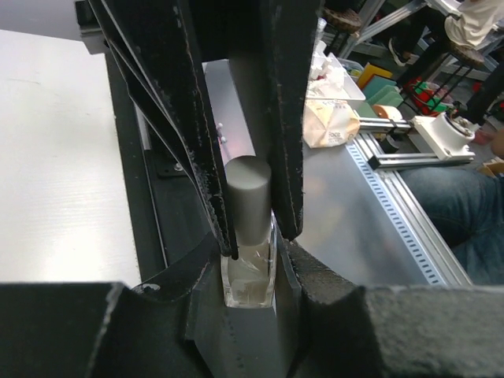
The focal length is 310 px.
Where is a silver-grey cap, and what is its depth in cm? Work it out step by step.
Position in the image: (247, 172)
Edge pixels: (230, 200), (270, 200)
Size in pixels = 270 − 230 = 40 px
Real size ≈ 1.3 cm
Distance = focal length × real size ÷ size in pixels = 310 × 1.3 ÷ 40 = 10.1 cm
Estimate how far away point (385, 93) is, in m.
2.309
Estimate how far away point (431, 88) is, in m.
2.957
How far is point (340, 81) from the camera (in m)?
0.776
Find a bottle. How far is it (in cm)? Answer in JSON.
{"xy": [249, 275], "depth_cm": 11.8}
